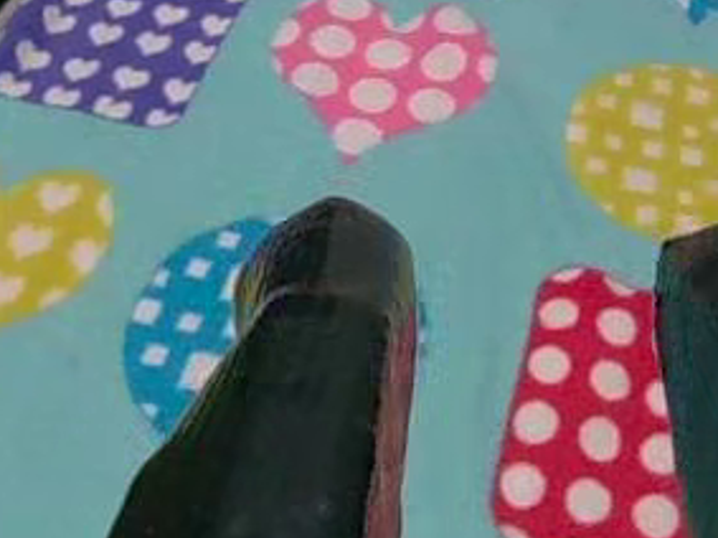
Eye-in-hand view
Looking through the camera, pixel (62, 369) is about 0.455m away.
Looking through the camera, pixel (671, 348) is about 0.099m away.
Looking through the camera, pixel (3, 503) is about 0.418m away.
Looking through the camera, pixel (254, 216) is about 0.509m away.
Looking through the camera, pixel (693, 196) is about 0.525m away.
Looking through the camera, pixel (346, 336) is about 0.074m away.
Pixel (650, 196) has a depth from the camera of 0.524m.
